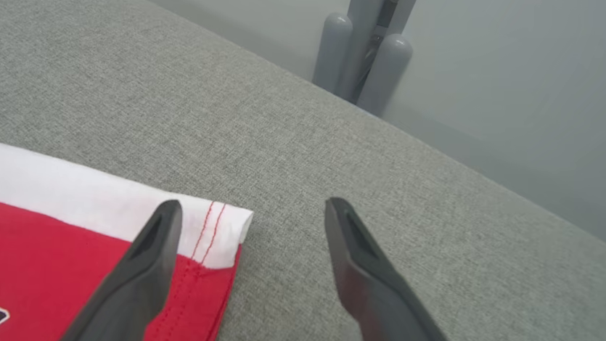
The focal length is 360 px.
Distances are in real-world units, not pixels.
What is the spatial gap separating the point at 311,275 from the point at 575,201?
1.451 ft

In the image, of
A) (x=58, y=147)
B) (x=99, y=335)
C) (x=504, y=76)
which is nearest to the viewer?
(x=99, y=335)

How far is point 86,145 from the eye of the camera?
165 mm

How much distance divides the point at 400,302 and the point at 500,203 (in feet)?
0.502

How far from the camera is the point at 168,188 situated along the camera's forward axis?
0.160 meters

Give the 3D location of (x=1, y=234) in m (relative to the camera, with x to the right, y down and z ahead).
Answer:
(-0.117, 0.025, 0.122)

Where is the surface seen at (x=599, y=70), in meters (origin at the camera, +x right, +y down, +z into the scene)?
(0.268, -0.090, 0.359)

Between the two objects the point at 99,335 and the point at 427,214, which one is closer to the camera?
the point at 99,335

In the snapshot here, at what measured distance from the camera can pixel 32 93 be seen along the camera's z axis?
178mm

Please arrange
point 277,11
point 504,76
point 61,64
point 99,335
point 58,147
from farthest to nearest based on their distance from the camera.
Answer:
point 277,11
point 504,76
point 61,64
point 58,147
point 99,335

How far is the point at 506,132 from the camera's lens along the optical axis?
45.5 cm

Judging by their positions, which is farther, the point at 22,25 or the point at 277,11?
the point at 277,11

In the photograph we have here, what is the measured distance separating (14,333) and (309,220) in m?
0.122

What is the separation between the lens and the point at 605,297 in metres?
0.179

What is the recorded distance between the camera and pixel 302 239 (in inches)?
6.29

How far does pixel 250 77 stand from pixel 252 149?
6.2cm

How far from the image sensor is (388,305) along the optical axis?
7.5 centimetres

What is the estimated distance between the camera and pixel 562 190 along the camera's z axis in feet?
1.522

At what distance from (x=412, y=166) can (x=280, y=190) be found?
78 millimetres

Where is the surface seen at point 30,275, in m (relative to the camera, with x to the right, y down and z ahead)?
(-0.100, 0.039, 0.118)

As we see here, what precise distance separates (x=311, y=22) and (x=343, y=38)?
0.054 m

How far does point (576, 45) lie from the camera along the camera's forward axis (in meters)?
0.357
